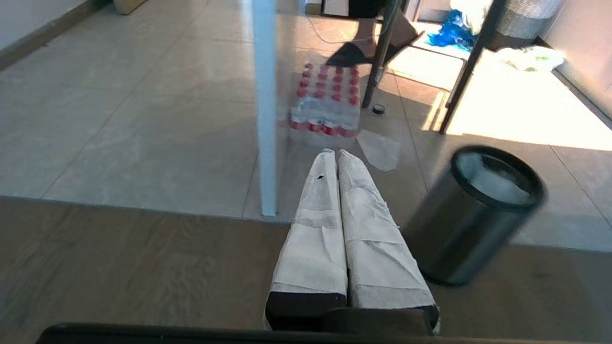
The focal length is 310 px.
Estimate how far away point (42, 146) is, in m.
1.101
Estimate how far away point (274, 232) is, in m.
0.925
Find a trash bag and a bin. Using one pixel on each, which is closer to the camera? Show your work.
Trash bag: pixel (453, 35), depth ~ 197.6 cm
Bin: pixel (472, 208), depth ~ 65.4 cm
Compare the depths: 65.4 < 197.6
Closer to the camera: bin
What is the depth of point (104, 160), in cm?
106.9
